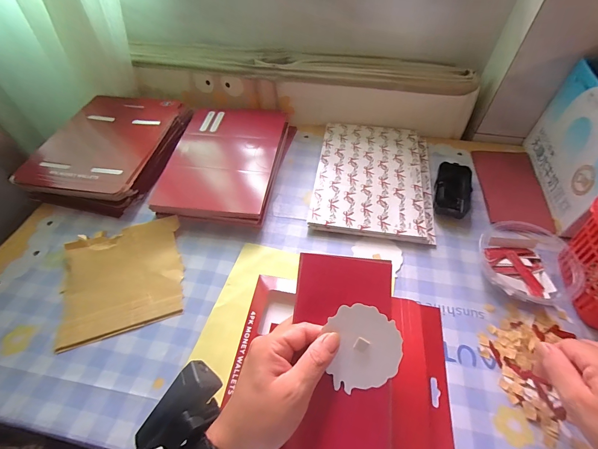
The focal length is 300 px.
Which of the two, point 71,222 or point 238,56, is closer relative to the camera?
point 71,222

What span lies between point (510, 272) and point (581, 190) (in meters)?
0.157

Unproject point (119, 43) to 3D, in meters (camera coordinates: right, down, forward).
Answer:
(-0.347, -0.349, 0.572)

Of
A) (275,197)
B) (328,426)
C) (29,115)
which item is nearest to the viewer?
(328,426)

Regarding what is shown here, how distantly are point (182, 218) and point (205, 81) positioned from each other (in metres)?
0.318

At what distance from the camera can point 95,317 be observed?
37.2 cm

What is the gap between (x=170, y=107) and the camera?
61.0 centimetres

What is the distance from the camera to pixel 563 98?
1.534 ft

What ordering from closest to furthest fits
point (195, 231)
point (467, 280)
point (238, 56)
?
point (467, 280)
point (195, 231)
point (238, 56)

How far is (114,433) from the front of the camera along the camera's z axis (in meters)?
0.300

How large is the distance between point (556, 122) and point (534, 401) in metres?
0.418

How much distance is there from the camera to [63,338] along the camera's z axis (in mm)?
350

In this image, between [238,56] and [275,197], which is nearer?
[275,197]

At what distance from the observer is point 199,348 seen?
34.5 centimetres

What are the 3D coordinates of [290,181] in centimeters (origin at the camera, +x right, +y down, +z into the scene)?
(-1.5, -7.7, 52.6)

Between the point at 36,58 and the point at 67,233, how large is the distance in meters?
0.456

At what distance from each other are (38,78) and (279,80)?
1.885 ft

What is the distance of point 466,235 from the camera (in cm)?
44.4

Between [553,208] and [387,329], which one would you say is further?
[553,208]

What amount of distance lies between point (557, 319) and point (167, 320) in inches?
18.98

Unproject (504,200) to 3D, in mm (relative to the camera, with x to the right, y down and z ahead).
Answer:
(343, -40, 495)

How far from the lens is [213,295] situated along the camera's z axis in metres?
0.392

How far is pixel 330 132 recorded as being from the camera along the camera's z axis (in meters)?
0.579
